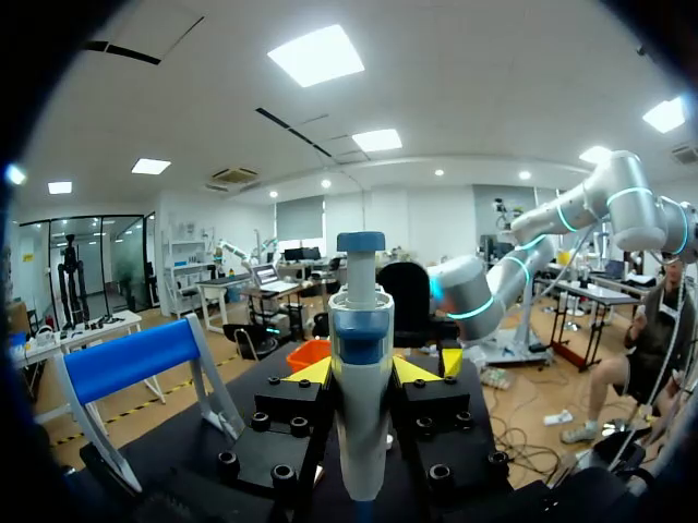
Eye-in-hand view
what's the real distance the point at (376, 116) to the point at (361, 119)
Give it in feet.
About 0.6 ft
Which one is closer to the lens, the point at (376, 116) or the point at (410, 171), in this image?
The point at (376, 116)
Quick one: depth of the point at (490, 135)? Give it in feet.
About 7.8 ft
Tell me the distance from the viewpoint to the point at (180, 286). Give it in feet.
About 11.1 ft
